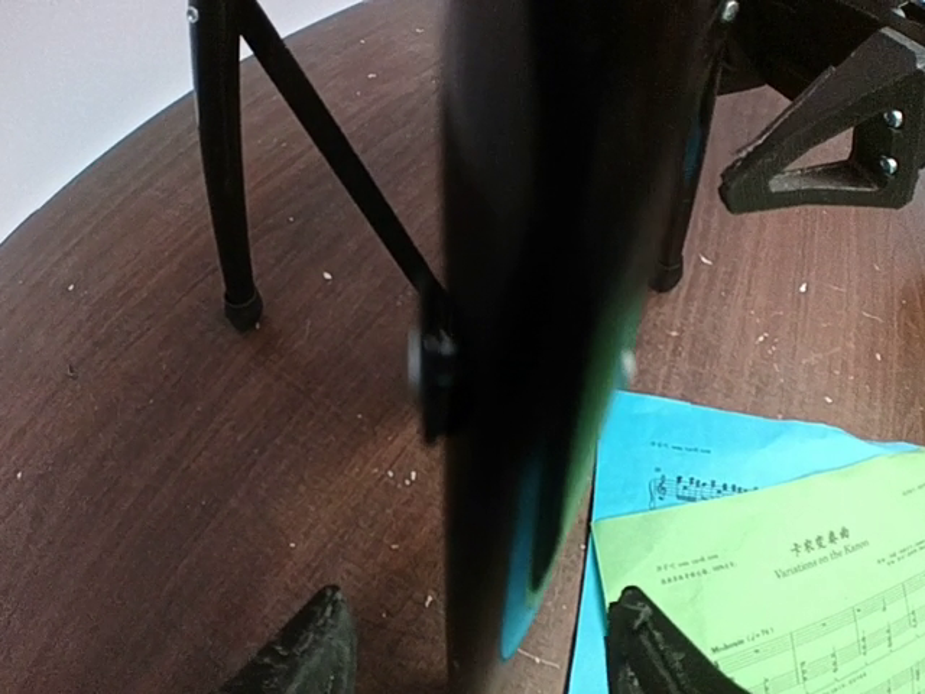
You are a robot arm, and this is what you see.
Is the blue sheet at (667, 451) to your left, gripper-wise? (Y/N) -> N
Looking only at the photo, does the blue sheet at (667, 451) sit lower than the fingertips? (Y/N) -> N
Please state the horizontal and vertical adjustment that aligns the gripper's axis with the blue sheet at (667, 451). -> right by 3.1 inches, down by 1.0 inches
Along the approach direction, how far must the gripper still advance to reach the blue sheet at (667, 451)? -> 3.8 inches
